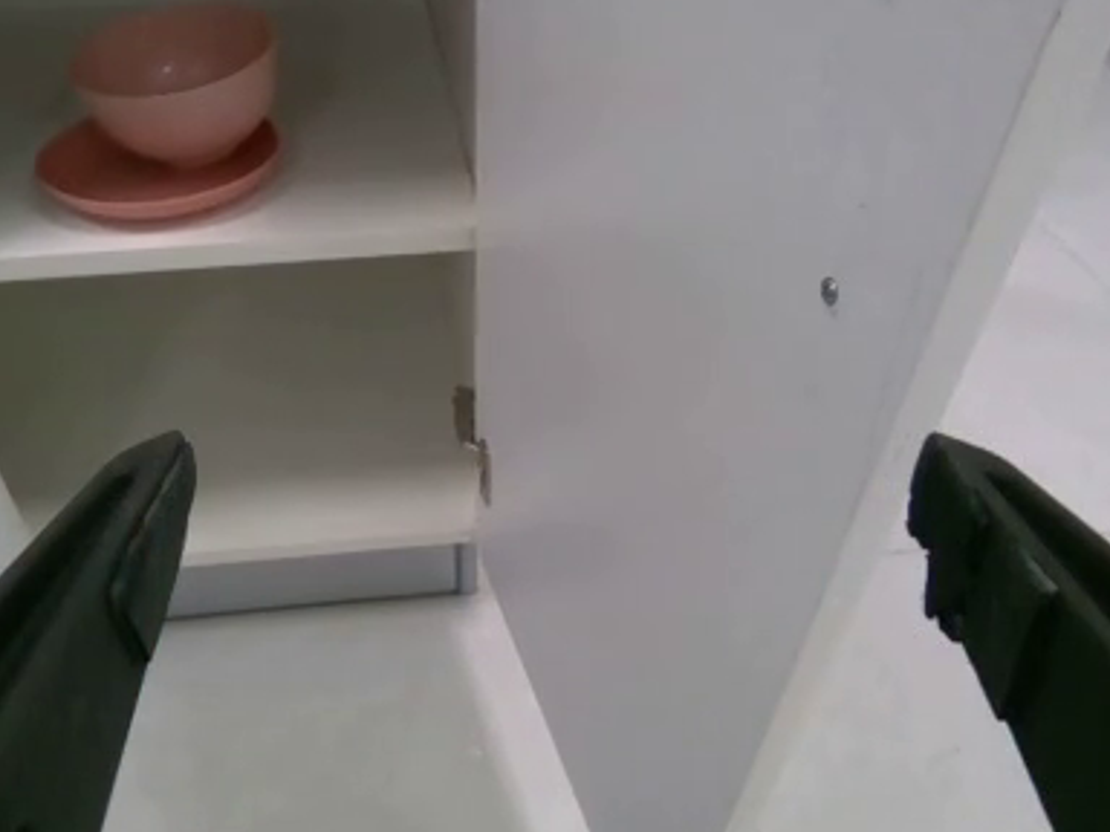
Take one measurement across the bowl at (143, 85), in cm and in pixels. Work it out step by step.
True size ≈ 13.7 cm
Edges: (73, 85), (273, 85)
Size in the image = 273 − 73 = 200 px
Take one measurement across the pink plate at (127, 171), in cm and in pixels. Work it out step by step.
True size ≈ 16.6 cm
Edges: (36, 171), (270, 171)
Size in the image = 270 − 36 = 234 px
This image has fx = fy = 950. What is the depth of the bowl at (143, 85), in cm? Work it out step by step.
Depth = focal length × true size ÷ size in the image = 950 × 13.7 ÷ 200 = 65.1 cm
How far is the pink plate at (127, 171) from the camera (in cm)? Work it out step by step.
Depth = focal length × true size ÷ size in the image = 950 × 16.6 ÷ 234 = 67.4 cm
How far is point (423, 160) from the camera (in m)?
0.702
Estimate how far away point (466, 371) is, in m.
0.825
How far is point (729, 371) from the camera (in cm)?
31.4
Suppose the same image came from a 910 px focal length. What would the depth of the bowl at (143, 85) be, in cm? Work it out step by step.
Depth = focal length × true size ÷ size in the image = 910 × 13.7 ÷ 200 = 62.3 cm
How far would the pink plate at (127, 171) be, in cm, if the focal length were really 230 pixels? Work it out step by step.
Depth = focal length × true size ÷ size in the image = 230 × 16.6 ÷ 234 = 16.3 cm
